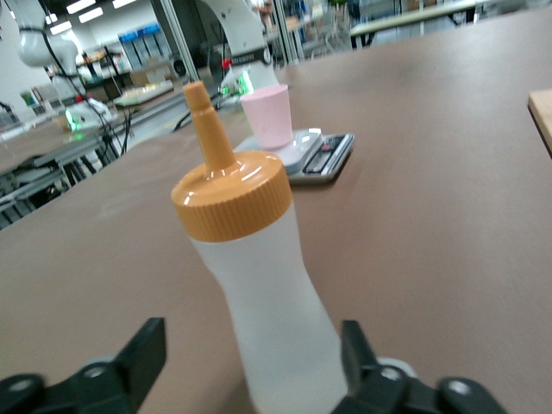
In the wrist camera view, aligning the jaws with the kitchen scale @ (x=315, y=155) takes a move of 0.07 m to the right and 0.10 m up.
In the wrist view, the vertical jog that puts the tool tip in line with the pink cup is 0.16 m up.
Ignoring sideways offset, the kitchen scale @ (x=315, y=155) is ahead of the fingertips along the gripper's pointing direction by 0.35 m.
